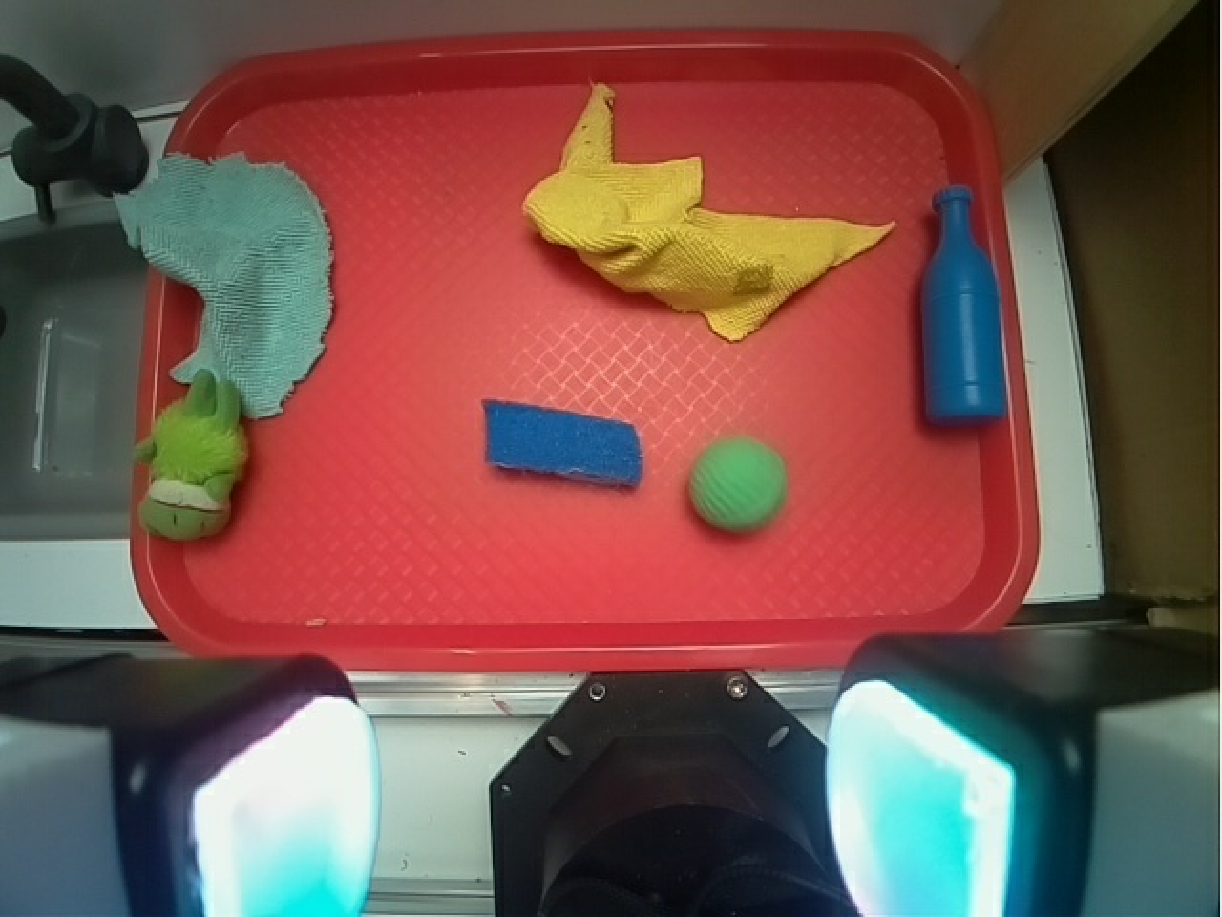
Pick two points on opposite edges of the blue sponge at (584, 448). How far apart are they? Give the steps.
Actual size ≈ 7.2 cm
Edge pixels: (485, 431), (643, 458)
Size in pixels = √((643 − 485)² + (458 − 431)²) = 160 px
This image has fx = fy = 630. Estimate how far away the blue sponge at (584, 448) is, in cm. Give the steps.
Depth = focal length × actual size / size in pixels = 630 × 7.2 / 160 = 28.4 cm
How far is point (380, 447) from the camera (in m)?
0.298
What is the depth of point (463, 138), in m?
0.312
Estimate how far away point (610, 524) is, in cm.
29.2
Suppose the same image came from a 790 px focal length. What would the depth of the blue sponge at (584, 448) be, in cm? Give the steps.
Depth = focal length × actual size / size in pixels = 790 × 7.2 / 160 = 35.5 cm
